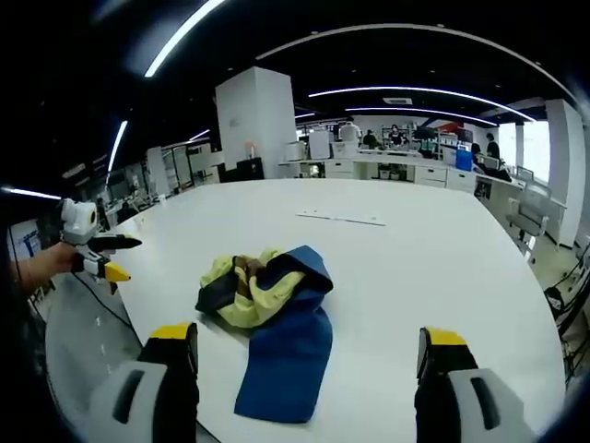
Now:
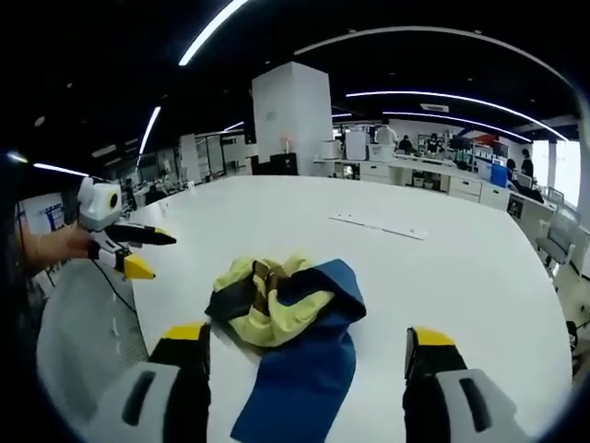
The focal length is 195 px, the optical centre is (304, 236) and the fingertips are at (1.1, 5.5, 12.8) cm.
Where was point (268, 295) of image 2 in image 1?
[249, 282]
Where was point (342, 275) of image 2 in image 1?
[309, 258]
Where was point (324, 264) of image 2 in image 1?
[293, 250]
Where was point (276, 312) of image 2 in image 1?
[257, 295]
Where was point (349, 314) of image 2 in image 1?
[319, 288]
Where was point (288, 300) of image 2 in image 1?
[265, 285]
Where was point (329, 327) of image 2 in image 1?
[304, 300]
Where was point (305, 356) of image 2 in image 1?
[287, 328]
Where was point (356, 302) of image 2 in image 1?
[323, 277]
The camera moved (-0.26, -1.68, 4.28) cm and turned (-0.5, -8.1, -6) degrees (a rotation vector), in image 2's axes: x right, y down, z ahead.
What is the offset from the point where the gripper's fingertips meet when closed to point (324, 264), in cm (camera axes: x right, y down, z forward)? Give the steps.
Match in image 1: (293, 250)
Lens distortion: too large to triangulate
Depth by eye ≈ 22.9 cm
Right of the camera = (x - centre x) · depth / focal length = (324 - 304) · 22.9 / 195 = 2.3 cm
Down from the camera = (y - centre y) · depth / focal length = (264 - 236) · 22.9 / 195 = 3.3 cm
From the fingertips = (right, down, depth) - fingertips = (2.3, 3.3, 22.9) - (1.1, 5.5, 12.8) = (1.2, -2.2, 10.1) cm
Is that point where the fingertips would close? no
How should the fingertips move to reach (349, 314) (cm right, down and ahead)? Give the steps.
Match in image 1: (319, 288)
Lens distortion: too large to triangulate
Depth by eye ≈ 20.0 cm
Right of the camera ≈ 5.0 cm
Down from the camera ≈ 8.6 cm
From the fingertips = (right, down, depth) - fingertips = (5.0, 8.6, 20.0) - (1.1, 5.5, 12.8) = (3.9, 3.1, 7.2) cm
Is that point where the fingertips would close? no
